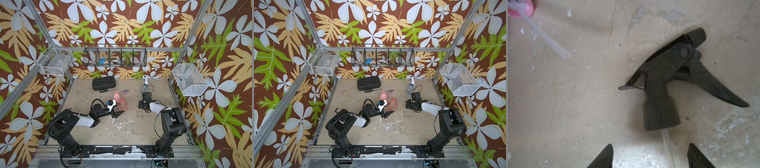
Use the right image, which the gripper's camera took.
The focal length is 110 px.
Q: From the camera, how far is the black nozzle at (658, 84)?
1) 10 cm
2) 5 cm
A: 1
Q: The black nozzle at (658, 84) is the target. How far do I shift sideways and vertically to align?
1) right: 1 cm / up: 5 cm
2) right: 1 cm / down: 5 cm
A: 1
